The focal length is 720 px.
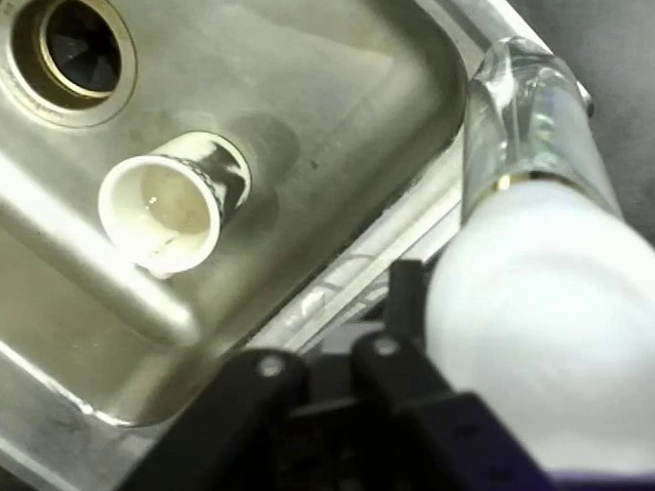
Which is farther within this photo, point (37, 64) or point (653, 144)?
point (37, 64)

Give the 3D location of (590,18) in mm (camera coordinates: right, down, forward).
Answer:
(132, -115, 347)

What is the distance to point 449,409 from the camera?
97 mm

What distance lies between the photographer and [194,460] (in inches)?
3.79

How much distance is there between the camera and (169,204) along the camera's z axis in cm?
55.5

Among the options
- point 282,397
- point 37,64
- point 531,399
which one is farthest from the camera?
point 37,64

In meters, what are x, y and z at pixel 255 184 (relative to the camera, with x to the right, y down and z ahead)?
(-0.055, -0.048, 0.570)

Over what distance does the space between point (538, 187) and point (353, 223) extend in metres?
0.35

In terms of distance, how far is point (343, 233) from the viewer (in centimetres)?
50.0

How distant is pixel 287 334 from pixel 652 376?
1.142ft

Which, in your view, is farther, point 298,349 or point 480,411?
point 298,349

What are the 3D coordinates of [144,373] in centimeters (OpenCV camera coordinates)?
(-13.5, 9.5, 55.8)

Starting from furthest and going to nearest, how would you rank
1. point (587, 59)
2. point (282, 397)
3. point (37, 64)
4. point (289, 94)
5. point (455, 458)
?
1. point (37, 64)
2. point (289, 94)
3. point (587, 59)
4. point (282, 397)
5. point (455, 458)

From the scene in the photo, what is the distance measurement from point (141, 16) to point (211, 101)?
77mm

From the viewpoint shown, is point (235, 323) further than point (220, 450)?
Yes

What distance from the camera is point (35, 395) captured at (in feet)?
1.75

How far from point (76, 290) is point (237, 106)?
0.20 m

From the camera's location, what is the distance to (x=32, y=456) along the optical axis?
55.8cm

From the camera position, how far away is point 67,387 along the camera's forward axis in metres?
0.53

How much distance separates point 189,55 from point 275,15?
75 mm

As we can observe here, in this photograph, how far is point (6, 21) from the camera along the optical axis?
0.57 m

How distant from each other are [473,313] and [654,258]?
0.118 ft

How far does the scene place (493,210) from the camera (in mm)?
142
